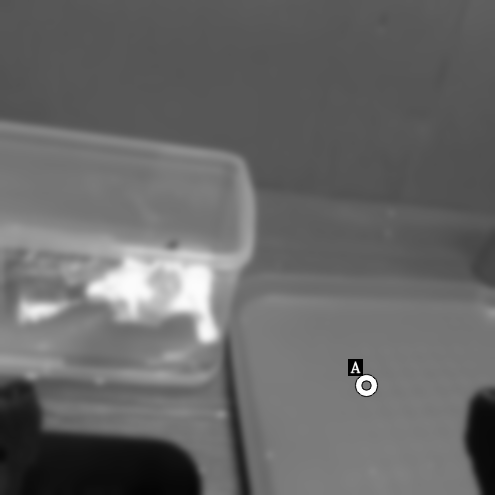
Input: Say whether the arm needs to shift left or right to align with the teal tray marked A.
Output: Right
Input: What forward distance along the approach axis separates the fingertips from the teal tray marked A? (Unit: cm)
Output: 18.4 centimeters
